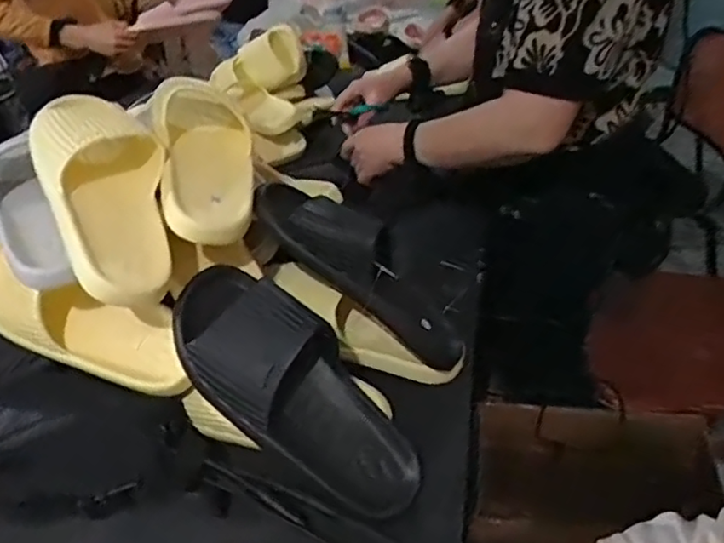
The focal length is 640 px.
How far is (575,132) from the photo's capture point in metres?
0.86

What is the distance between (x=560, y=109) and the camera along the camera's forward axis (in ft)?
2.48

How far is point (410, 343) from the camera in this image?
678 millimetres

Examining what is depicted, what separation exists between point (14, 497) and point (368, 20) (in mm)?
2174

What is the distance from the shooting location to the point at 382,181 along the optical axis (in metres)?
1.02

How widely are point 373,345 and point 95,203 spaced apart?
31.5 cm

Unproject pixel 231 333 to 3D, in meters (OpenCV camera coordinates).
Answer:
(-0.115, 0.054, 0.563)

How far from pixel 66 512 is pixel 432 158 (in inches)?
24.41

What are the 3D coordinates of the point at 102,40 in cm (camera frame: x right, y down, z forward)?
(-64.7, -57.7, 159.5)

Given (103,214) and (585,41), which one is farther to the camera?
(585,41)

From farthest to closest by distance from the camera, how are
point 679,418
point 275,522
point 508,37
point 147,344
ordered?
point 679,418, point 508,37, point 147,344, point 275,522

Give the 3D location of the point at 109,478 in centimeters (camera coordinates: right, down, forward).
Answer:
(-22.9, 18.8, 58.0)

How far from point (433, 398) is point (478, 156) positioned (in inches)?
14.22

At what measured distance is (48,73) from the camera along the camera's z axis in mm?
1744

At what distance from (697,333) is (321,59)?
0.97m

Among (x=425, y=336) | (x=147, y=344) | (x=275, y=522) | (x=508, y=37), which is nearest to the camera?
(x=275, y=522)

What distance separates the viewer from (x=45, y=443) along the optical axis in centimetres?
59.3

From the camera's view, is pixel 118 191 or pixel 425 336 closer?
pixel 118 191

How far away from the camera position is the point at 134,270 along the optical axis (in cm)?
55.2

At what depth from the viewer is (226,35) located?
8.881 ft

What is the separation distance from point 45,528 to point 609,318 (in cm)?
97.5

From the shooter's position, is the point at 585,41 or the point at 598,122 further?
the point at 598,122

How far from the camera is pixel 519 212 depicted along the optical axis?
99.0 centimetres
